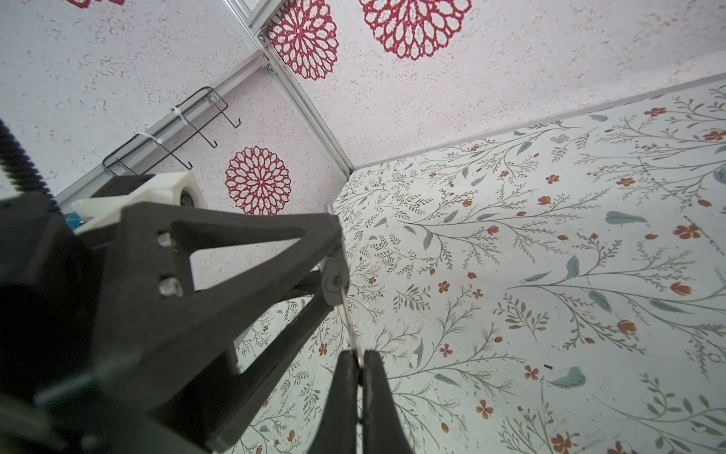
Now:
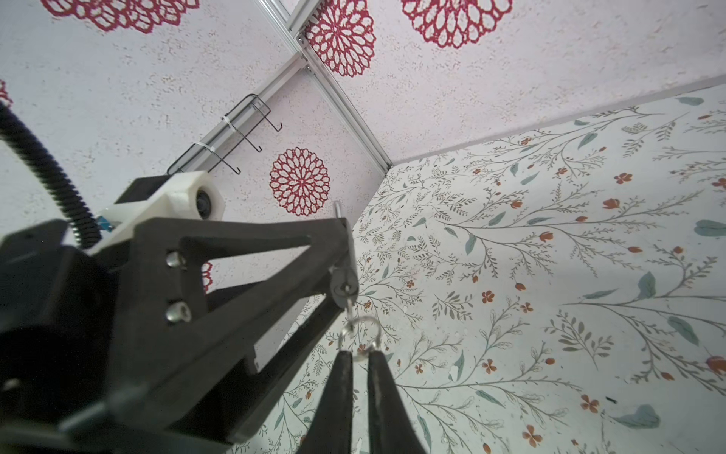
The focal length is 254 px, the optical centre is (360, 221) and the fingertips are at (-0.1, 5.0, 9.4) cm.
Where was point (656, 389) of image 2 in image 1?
[582, 353]
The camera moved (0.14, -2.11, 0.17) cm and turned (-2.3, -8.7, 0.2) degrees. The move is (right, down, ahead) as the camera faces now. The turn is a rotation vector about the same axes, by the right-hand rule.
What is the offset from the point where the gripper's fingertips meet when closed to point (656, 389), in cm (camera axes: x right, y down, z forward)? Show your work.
Same point in image 1: (582, 353)
Lens distortion: small
Corrected for the turn = (582, 353) rotated by (2.3, 8.7, -0.2) degrees = (655, 360)
Shift in y = 360 - 389 = -29 px
Pixels from centre = 360 - 221 = 139 px
Depth = (focal length · move down - pixels from centre · move ahead) / shift = (254 · (-2.11) - 139 · 0.17) / (-29) = (-535.94 - 23.63) / (-29) = -559.57 / (-29) = 19.3 cm
Right of the camera ≈ 22.5 cm
Down from the camera ≈ 12.0 cm
Offset = (right, down, depth) - fingertips = (22.5, 12.0, 19.3) - (-0.1, 5.0, 9.4) = (22.6, 7.0, 9.9) cm
Between the fingers? no
